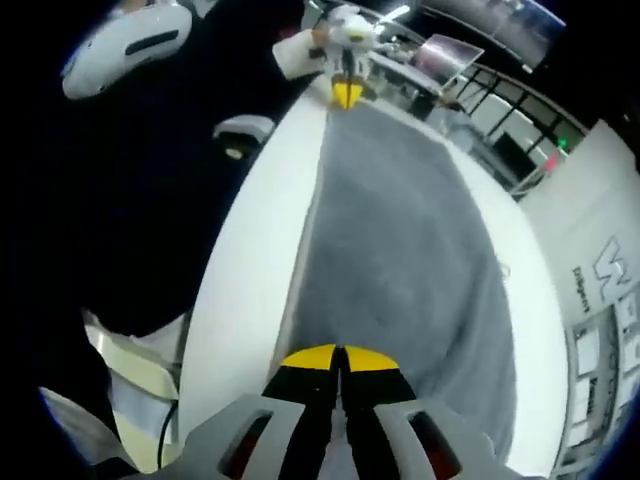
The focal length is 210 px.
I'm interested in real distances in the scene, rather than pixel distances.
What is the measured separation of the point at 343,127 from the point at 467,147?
7.100 ft

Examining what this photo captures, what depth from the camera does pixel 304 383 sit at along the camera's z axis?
70 millimetres

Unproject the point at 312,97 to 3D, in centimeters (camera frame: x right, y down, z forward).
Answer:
(-4.2, -28.4, 32.1)

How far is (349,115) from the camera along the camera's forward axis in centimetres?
32.7

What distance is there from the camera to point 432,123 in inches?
83.51

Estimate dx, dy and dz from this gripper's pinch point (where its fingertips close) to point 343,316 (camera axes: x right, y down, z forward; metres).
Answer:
(-0.005, -0.009, 0.013)

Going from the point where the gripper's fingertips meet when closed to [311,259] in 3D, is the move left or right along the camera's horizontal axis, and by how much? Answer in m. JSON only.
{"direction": "left", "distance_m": 0.028}

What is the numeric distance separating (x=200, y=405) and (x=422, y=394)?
0.515ft

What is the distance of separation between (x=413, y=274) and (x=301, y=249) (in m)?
0.10

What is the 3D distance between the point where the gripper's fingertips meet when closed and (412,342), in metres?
0.06

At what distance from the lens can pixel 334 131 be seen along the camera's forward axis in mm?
269

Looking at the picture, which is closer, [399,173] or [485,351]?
[485,351]

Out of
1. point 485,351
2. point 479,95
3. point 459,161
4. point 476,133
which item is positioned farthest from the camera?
point 479,95

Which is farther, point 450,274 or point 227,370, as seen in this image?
point 450,274

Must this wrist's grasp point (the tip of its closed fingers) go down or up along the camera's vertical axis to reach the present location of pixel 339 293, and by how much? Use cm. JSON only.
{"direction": "up", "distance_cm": 2.4}

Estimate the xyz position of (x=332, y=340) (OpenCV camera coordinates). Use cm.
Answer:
(-0.1, 5.9, 12.9)

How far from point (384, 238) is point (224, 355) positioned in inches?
6.40

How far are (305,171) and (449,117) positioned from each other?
2538 millimetres

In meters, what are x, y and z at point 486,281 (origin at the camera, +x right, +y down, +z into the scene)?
(0.215, 0.046, 0.243)

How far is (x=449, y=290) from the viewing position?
0.20 metres

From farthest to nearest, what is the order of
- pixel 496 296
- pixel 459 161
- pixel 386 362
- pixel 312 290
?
pixel 459 161, pixel 496 296, pixel 312 290, pixel 386 362

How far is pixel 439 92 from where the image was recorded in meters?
0.47

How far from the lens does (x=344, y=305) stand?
145 millimetres

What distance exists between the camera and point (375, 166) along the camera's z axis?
0.26 m

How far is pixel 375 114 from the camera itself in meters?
0.39

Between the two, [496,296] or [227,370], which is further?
[496,296]

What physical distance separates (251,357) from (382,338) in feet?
0.30
